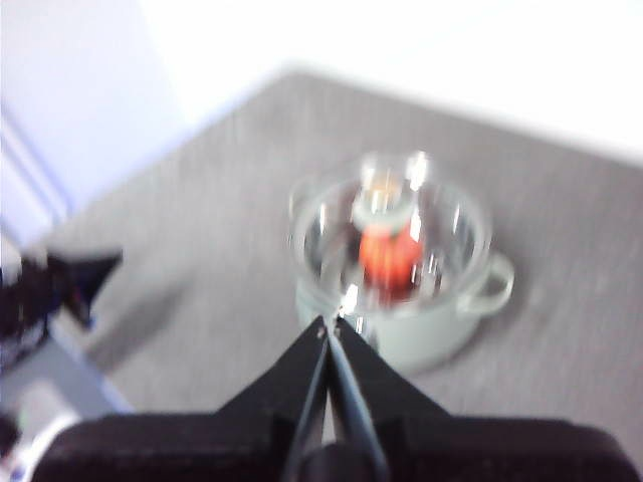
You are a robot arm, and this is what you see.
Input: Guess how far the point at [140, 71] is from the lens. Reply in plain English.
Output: The depth is 127.9 centimeters.
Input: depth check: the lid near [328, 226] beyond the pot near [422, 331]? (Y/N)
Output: Y
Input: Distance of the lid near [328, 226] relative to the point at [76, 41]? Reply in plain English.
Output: I'd say 98.5 centimeters.
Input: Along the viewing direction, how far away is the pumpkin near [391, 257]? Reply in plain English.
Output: Looks like 55.7 centimeters.
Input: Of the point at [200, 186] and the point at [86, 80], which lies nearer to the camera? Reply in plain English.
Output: The point at [200, 186] is nearer the lens.
